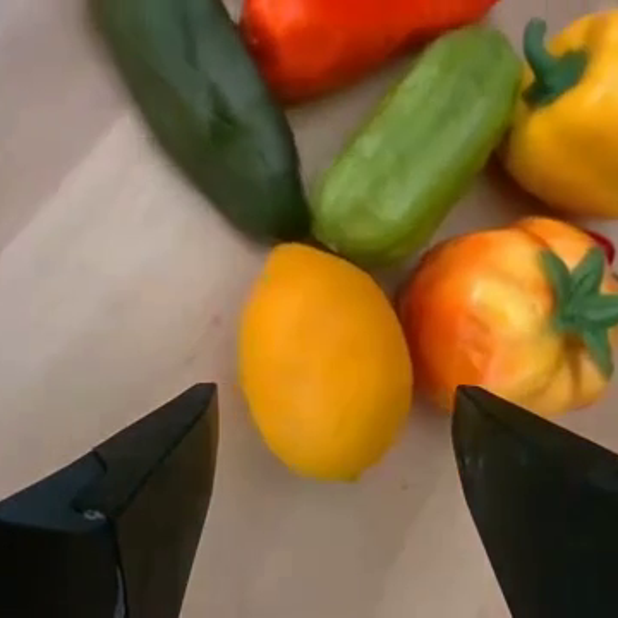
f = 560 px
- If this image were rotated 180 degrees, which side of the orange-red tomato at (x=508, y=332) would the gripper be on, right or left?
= right
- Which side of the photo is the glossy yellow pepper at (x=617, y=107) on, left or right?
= right
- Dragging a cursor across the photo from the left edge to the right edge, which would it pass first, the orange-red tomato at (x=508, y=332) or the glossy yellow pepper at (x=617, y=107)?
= the orange-red tomato
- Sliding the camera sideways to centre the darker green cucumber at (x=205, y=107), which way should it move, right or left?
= left
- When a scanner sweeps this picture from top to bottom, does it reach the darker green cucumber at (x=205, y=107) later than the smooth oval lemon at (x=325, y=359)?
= no
